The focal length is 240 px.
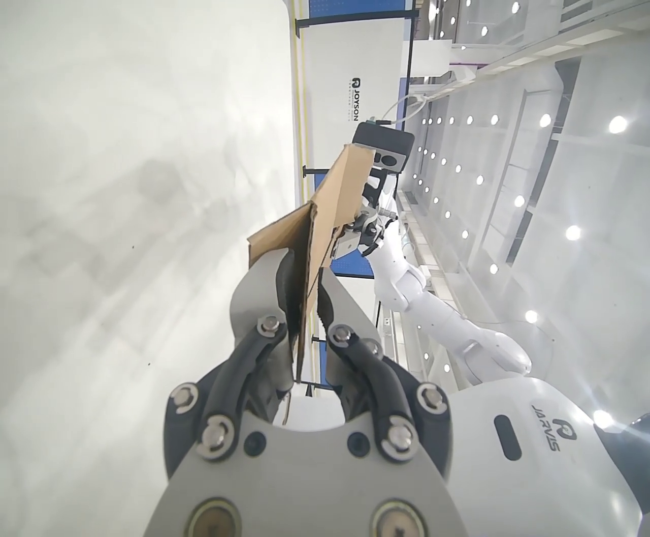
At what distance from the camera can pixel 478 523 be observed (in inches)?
11.71

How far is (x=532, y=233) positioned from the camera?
3912mm

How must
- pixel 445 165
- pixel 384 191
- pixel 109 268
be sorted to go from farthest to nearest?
1. pixel 445 165
2. pixel 384 191
3. pixel 109 268

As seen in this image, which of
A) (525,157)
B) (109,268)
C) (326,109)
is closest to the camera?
(109,268)

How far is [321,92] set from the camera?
2.587 meters

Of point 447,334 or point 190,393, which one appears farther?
point 447,334

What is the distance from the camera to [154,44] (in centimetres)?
19.3

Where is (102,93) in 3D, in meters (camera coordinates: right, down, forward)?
(-0.148, -0.128, 0.159)

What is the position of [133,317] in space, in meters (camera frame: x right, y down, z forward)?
(-0.156, 0.039, 0.209)

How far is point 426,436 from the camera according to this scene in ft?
0.198

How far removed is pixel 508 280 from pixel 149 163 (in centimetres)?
570.6

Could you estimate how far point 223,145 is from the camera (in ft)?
1.055

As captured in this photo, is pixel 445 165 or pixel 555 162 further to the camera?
pixel 445 165

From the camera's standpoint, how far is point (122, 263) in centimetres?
19.4

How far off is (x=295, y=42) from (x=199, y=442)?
3290 mm

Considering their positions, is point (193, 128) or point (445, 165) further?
point (445, 165)

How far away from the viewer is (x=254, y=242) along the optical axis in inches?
4.45

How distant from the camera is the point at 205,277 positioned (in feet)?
1.032

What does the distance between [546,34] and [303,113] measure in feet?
12.866

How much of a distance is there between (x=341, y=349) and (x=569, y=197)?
16.782 feet

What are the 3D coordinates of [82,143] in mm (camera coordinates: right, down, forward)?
(-153, -87, 152)

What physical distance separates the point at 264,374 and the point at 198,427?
0.023 metres

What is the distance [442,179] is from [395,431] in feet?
25.536
